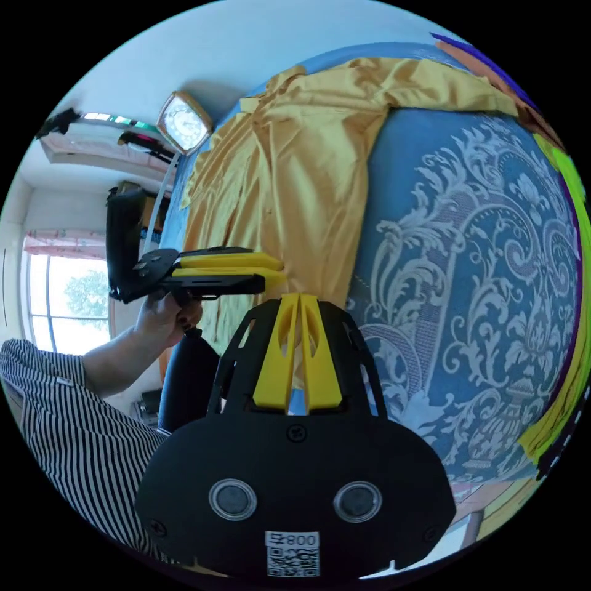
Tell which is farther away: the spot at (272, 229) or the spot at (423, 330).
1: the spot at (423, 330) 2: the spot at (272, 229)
2: the spot at (272, 229)
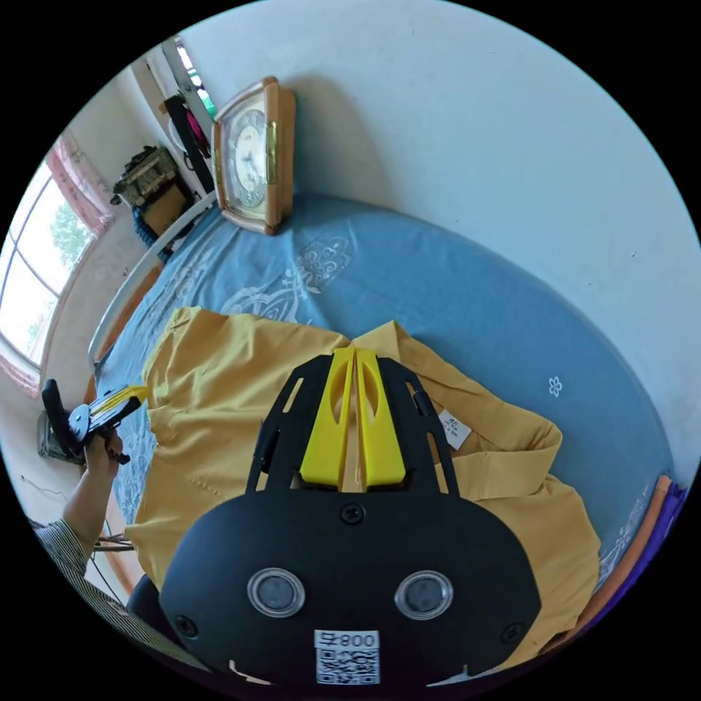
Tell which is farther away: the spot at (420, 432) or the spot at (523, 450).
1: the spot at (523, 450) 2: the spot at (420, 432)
1: the spot at (523, 450)
